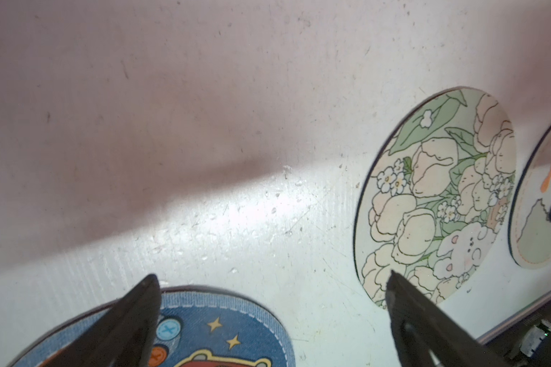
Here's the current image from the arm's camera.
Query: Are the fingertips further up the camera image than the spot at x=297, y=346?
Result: yes
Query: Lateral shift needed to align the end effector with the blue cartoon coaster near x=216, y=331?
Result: left by 32 millimeters
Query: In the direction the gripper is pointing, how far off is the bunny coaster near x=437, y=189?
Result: 93 millimeters
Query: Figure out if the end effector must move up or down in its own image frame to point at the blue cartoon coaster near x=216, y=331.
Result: down
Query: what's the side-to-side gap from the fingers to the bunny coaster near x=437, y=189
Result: right by 131 millimeters
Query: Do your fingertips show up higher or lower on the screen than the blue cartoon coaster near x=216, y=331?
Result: higher
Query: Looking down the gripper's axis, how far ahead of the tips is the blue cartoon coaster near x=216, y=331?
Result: 21 millimeters
